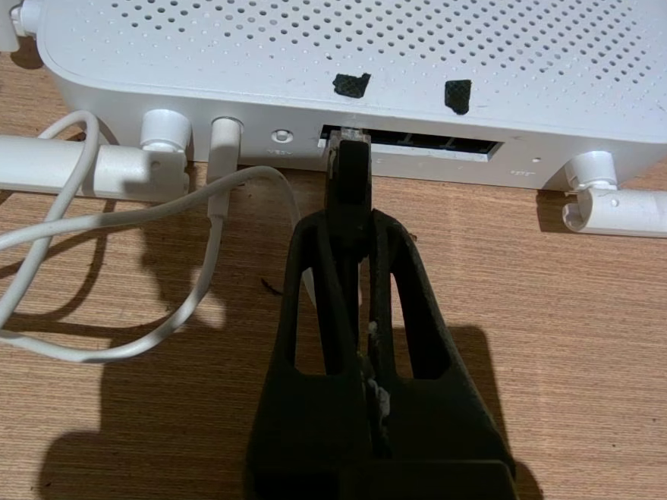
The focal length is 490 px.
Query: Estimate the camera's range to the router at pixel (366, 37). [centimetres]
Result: Roughly 14.4 cm from the viewpoint.
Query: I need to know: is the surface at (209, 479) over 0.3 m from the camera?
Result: no
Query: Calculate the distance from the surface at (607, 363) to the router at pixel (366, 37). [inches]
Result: Somewhere around 5.1 in.
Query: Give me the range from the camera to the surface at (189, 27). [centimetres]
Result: Estimated at 13.5 cm.
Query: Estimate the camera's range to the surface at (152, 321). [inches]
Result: Roughly 5.5 in from the viewpoint.
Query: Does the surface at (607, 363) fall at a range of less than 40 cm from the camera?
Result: yes
